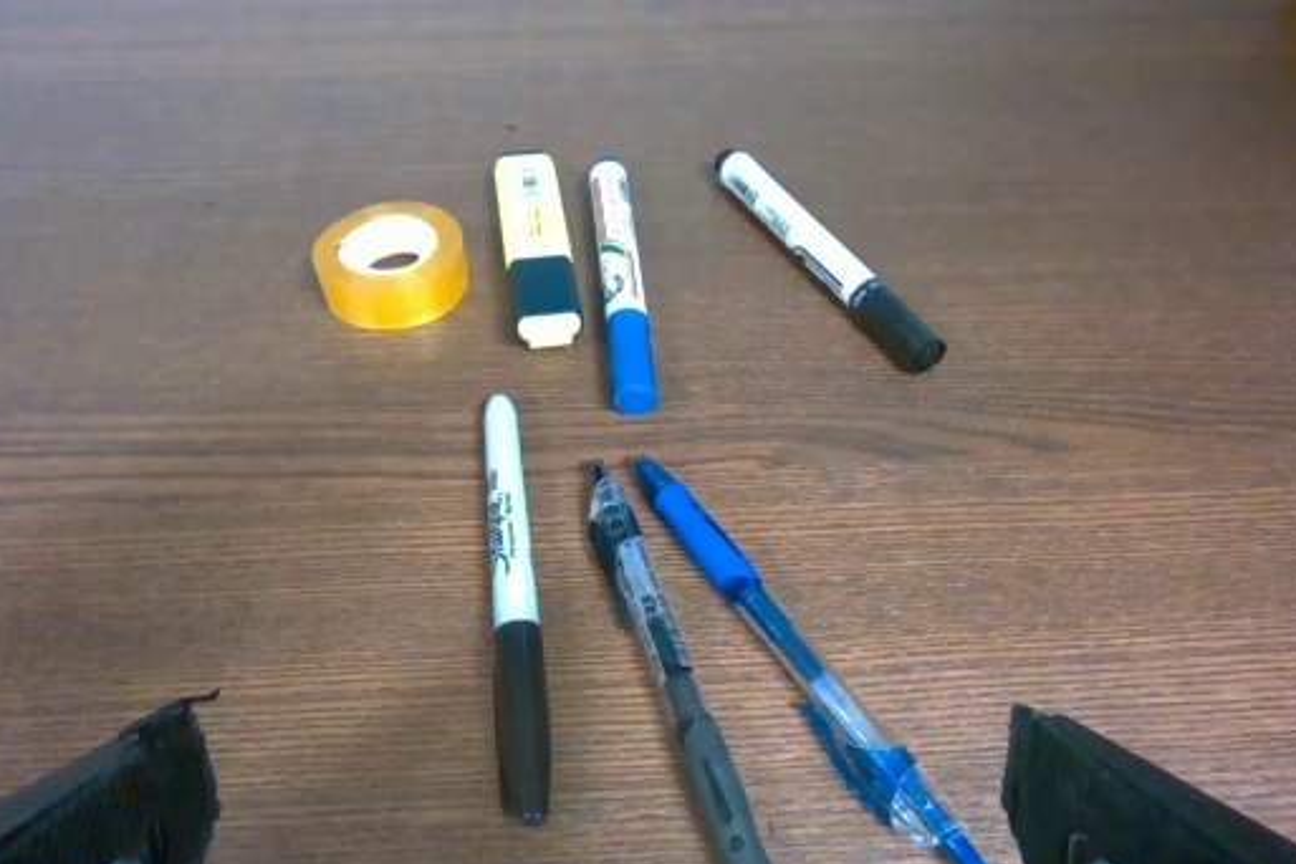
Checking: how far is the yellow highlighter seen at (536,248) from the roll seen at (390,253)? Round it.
About 0.06m.
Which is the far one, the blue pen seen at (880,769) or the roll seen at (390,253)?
It's the roll.
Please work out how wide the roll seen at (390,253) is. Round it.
Something like 0.05m.
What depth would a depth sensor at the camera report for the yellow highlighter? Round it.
0.31m, roughly.
